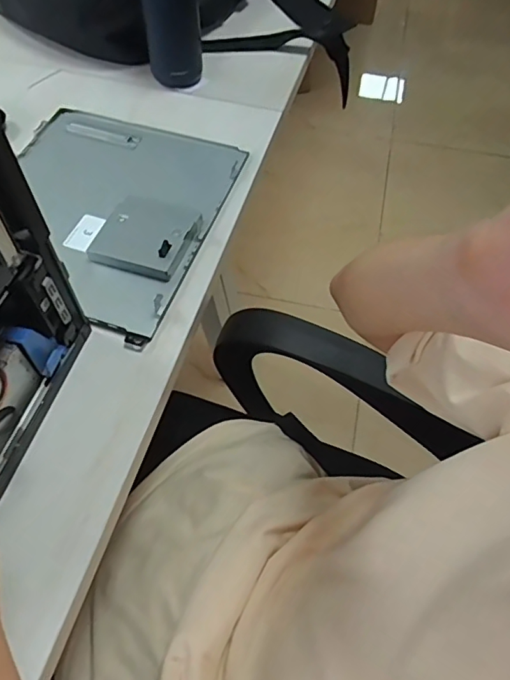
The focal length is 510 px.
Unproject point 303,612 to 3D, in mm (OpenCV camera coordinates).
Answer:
(38, 211, 394)

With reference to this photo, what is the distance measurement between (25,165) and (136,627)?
0.53 m

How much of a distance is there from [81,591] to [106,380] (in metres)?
0.18

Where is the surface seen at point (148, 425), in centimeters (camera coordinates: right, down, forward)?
(-9.7, 7.7, 46.0)

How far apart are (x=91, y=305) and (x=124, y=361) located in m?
0.09

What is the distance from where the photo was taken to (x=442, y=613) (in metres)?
0.30

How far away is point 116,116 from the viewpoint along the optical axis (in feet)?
2.25

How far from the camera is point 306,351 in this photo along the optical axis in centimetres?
58.4

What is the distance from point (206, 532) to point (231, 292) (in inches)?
39.14

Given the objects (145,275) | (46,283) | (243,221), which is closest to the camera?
(46,283)

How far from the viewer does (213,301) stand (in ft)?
3.35

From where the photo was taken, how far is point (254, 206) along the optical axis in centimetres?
169.9

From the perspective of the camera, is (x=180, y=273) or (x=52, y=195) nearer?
(x=180, y=273)

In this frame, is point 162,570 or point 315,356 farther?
point 315,356

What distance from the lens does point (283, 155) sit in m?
1.77

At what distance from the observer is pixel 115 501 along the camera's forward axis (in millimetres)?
440

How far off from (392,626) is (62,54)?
0.83m

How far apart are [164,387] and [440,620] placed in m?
0.29

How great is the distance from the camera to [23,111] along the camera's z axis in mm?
689

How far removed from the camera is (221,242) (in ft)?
1.84

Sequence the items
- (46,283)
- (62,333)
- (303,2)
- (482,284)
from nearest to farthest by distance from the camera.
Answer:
1. (482,284)
2. (46,283)
3. (62,333)
4. (303,2)

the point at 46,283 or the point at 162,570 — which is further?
the point at 162,570

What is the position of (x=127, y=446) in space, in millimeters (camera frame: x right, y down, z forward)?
(-113, 94, 451)
